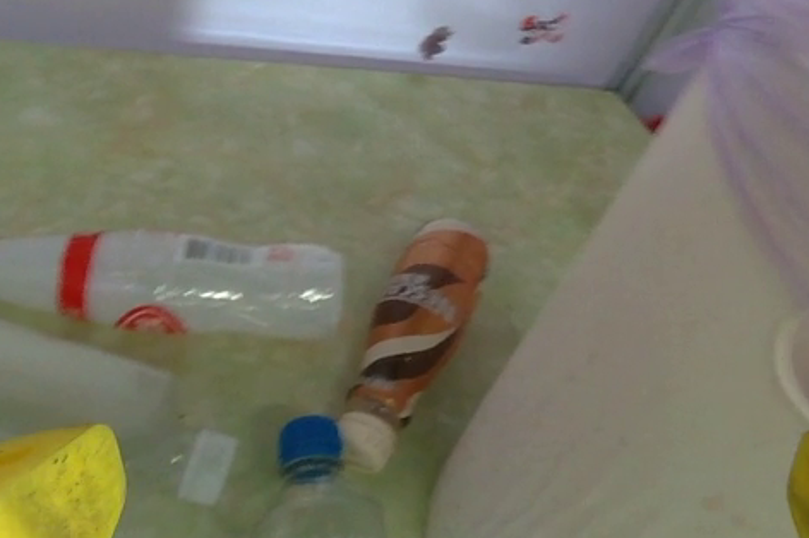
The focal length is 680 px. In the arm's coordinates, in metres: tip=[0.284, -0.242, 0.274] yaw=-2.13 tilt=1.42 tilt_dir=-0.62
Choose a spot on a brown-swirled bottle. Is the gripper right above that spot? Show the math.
Brown-swirled bottle: at (422, 314)
Spot straight below the gripper: below the picture
Offset right in the picture ~ 0.063 m
Offset up in the picture ~ 0.213 m
Picture right, in the arm's axes = (cos(yaw), sin(yaw)) = (cos(-2.13), sin(-2.13)) = (-0.531, -0.848)
Picture up, in the arm's axes = (-sin(yaw), cos(yaw)) = (0.848, -0.531)
Move = offset right * picture right + offset up * picture up = 0.063 * (-0.531, -0.848) + 0.213 * (0.848, -0.531) = (0.147, -0.167) m
Target = tip + move = (0.284, -0.242) + (0.147, -0.167) = (0.431, -0.409) m
Distance to move = sqrt(0.147**2 + (-0.167)**2) = 0.222 m
Lined up (within 0.02 m)? 0.222 >= 0.02, so no
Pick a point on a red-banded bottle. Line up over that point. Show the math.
Red-banded bottle: at (139, 283)
Spot straight below the gripper: below the picture
Offset right in the picture ~ -0.087 m
Offset up in the picture ~ 0.186 m
Picture right, in the arm's axes = (cos(yaw), sin(yaw)) = (cos(-2.13), sin(-2.13)) = (-0.531, -0.848)
Picture up, in the arm's axes = (-sin(yaw), cos(yaw)) = (0.848, -0.531)
Move = offset right * picture right + offset up * picture up = -0.087 * (-0.531, -0.848) + 0.186 * (0.848, -0.531) = (0.204, -0.025) m
Target = tip + move = (0.284, -0.242) + (0.204, -0.025) = (0.488, -0.267) m
Distance to move = sqrt(0.204**2 + (-0.025)**2) = 0.206 m
Lined up to begin with (within 0.02 m)? 0.206 >= 0.02, so no
